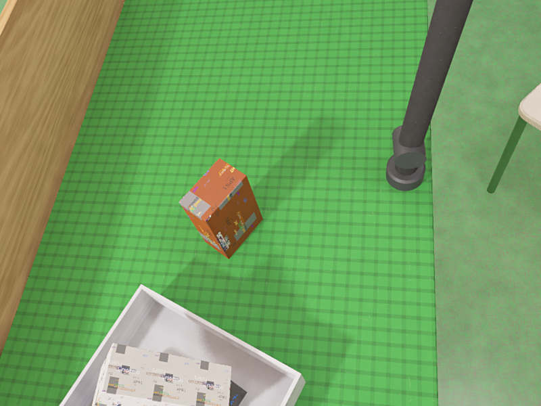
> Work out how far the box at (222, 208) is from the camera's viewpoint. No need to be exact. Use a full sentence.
The box at (222, 208) is at a depth of 0.81 m.
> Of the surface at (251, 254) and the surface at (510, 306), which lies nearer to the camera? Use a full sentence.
Between the surface at (251, 254) and the surface at (510, 306), the one that comes first in depth is the surface at (251, 254).
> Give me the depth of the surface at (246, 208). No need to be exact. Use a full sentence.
The depth of the surface at (246, 208) is 0.87 m.
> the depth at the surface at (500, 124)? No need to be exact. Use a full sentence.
From the look of it, the surface at (500, 124) is 1.93 m from the camera.
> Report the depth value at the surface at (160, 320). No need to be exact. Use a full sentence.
The surface at (160, 320) is at a depth of 0.89 m.
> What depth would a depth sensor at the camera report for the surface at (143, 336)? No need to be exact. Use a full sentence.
The distance between the camera and the surface at (143, 336) comes out to 0.88 m.
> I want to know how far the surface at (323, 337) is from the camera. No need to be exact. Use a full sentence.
The scene depth at the surface at (323, 337) is 0.83 m.
